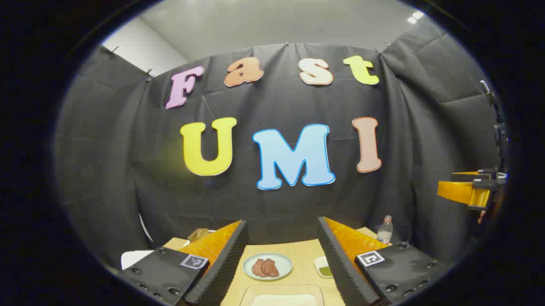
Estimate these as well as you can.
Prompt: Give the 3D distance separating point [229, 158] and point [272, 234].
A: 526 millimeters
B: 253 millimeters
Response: A

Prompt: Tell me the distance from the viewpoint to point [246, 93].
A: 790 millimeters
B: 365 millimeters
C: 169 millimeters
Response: A

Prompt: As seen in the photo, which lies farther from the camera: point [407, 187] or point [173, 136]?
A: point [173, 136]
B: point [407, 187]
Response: A

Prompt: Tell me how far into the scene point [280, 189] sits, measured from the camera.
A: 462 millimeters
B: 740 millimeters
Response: B

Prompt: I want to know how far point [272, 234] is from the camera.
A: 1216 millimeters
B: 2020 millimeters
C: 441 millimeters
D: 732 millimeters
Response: D

